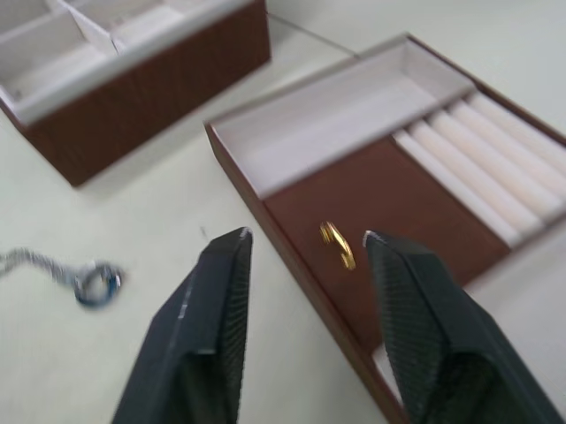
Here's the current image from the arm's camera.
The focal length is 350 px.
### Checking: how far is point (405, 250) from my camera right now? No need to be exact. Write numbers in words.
eight centimetres

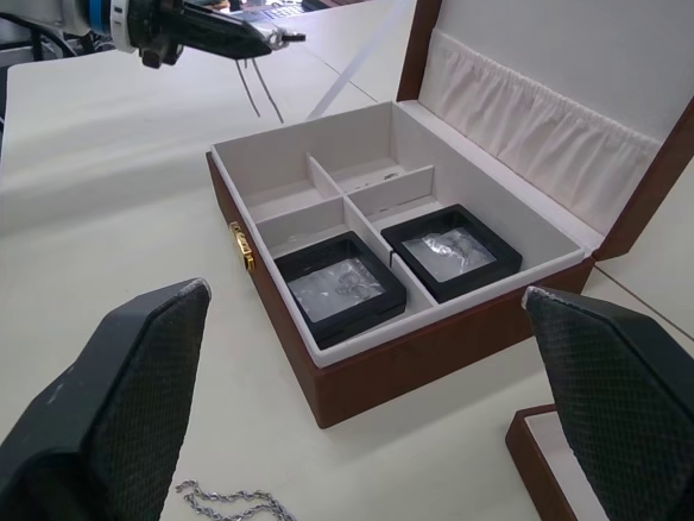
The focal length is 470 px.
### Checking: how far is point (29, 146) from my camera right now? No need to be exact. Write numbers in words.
forty-seven centimetres

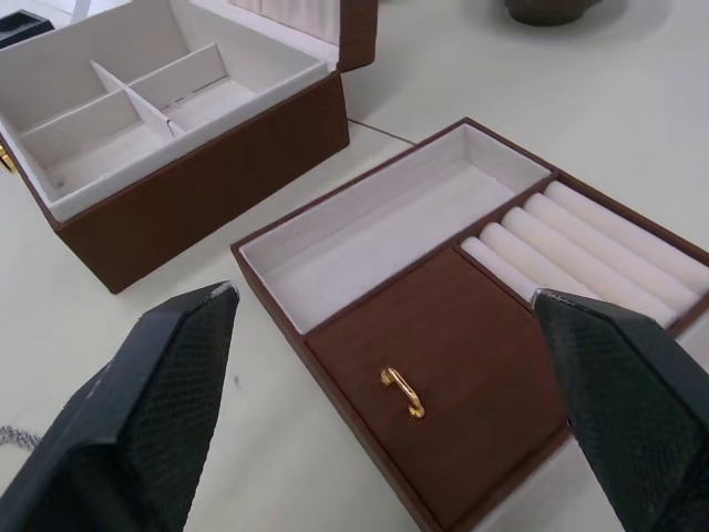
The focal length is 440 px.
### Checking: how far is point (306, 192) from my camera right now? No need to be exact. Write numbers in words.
twenty-six centimetres

